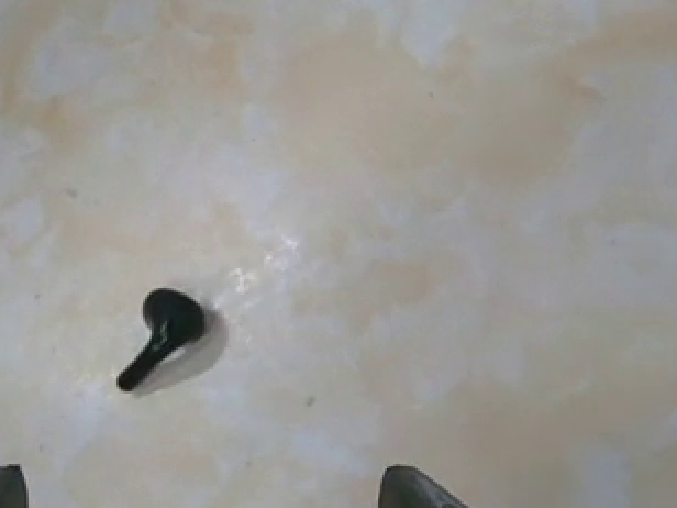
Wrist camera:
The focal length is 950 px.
> Estimate the camera's range to the surface at (231,363).
(A) 0.029 m (B) 0.252 m (C) 0.059 m (D) 0.122 m
B
> What depth does the camera see the surface at (495,357) at?
(A) 0.234 m (B) 0.122 m
A
> What depth would a depth sensor at the camera report for the surface at (245,168)?
(A) 0.162 m (B) 0.267 m
B
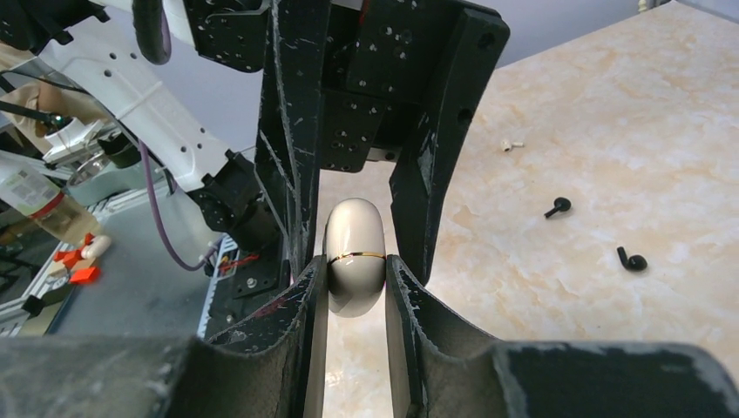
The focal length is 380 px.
> Estimate the camera's range to the surface at (515,304).
(A) 0.373 m (B) 0.059 m (C) 0.109 m (D) 0.201 m
A
> What depth does the camera see the surface at (101,321) at?
(A) 0.357 m (B) 0.217 m (C) 0.587 m
C
> What depth would a depth sensor at the camera report for the surface at (376,237)?
(A) 0.246 m (B) 0.142 m
B
